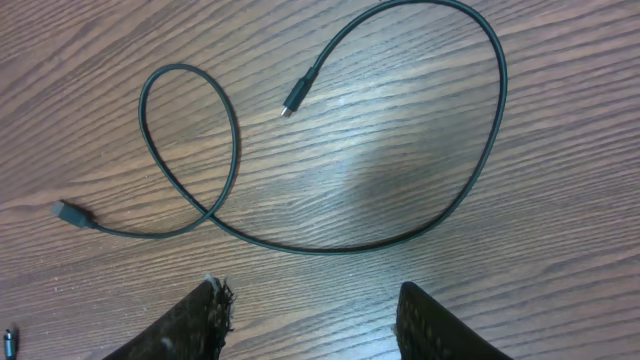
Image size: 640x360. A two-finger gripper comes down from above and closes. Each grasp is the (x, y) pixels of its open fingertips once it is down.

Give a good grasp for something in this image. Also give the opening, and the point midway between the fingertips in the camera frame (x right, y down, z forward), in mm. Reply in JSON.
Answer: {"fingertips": [[72, 229], [78, 193]], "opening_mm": 36, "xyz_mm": [-223, 30, 296]}

